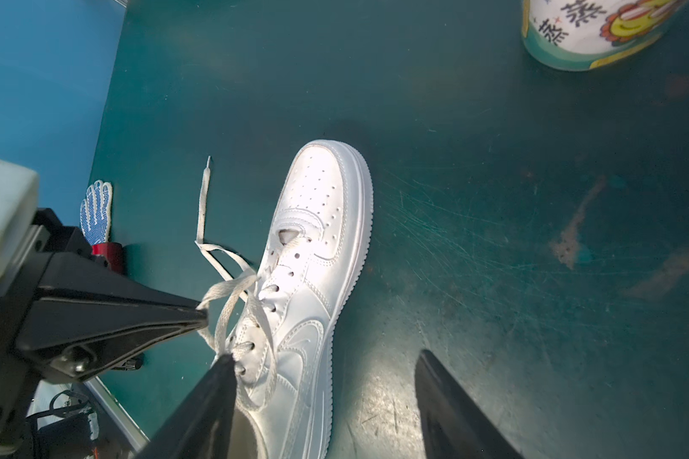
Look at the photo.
### For a vector drawn from the white sneaker seen at (301,284) to the small jar seen at (598,16) in image coordinates, does its horizontal component point left or right? Answer in JSON.
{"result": "right"}

### In image pixels, stepping by dx = x of the small jar seen at (598,16) minus x of the white sneaker seen at (301,284) moves you which way, left or right? Answer in JSON.
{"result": "right"}

